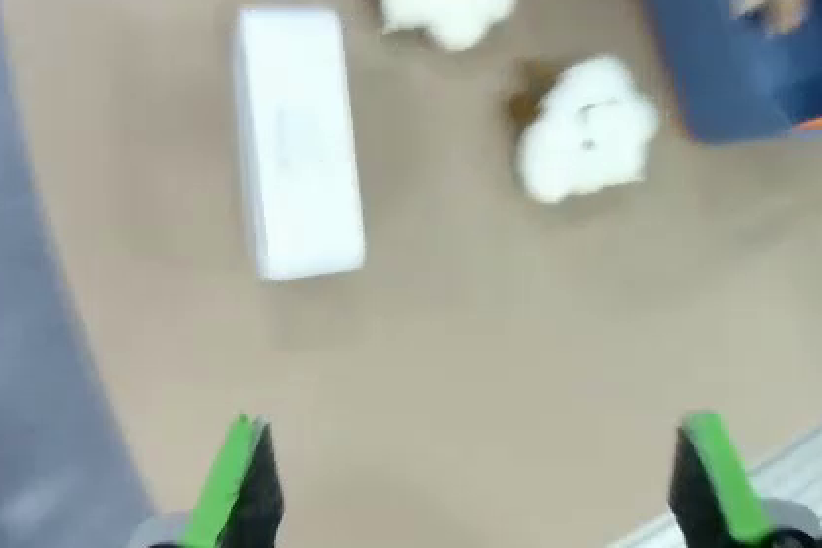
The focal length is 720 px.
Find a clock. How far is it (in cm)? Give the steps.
Location: (298, 140)
Edges: (280, 6), (310, 276)
Apparent size = sqrt((310 - 280)**2 + (276 - 6)**2) = 272 px
True size ~ 13.4 cm
Depth = focal length * true size / apparent size = 720 * 13.4 / 272 = 35.5 cm
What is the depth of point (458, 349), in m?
0.432
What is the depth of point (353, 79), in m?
0.417
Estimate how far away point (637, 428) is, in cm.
47.1
